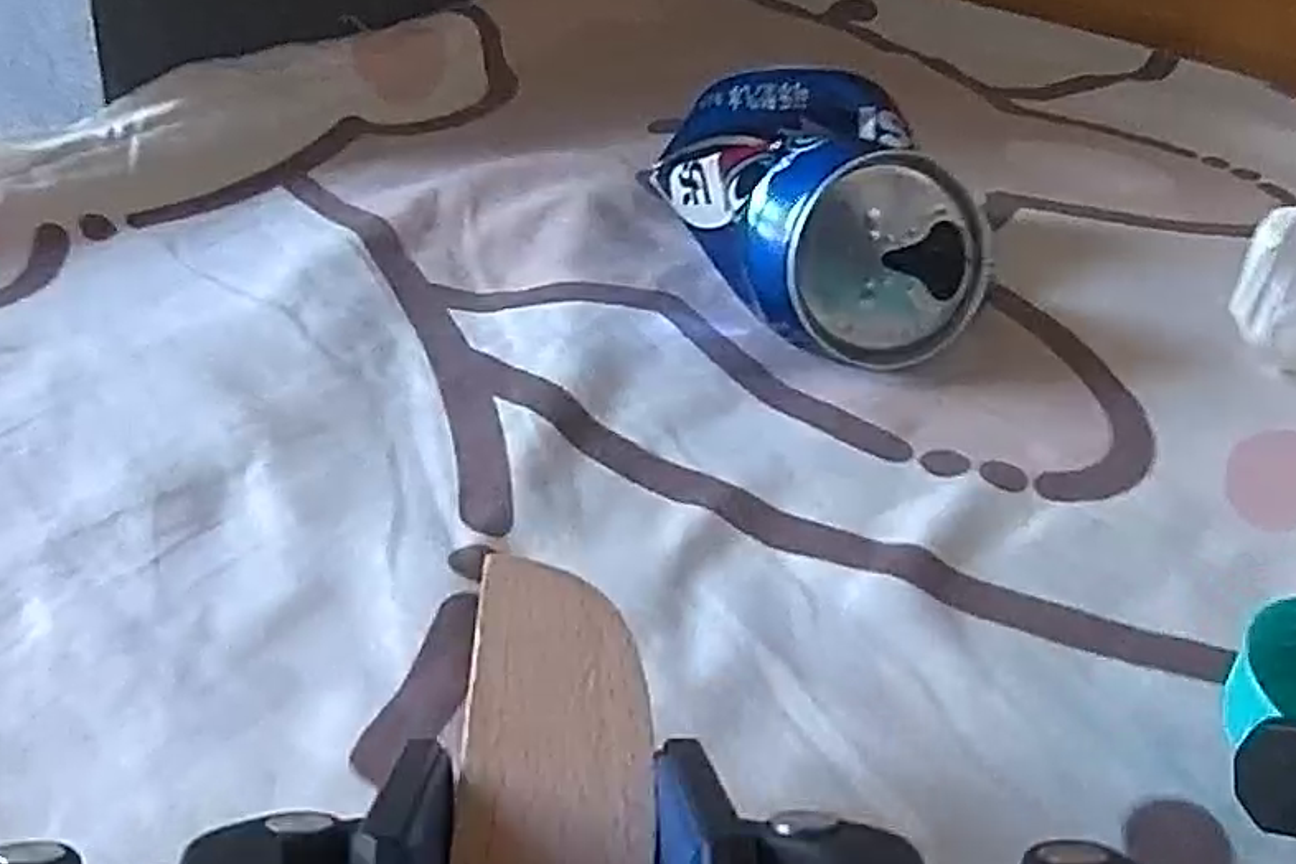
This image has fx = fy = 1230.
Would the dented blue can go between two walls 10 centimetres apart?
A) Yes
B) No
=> A
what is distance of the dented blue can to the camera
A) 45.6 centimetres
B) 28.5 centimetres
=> B
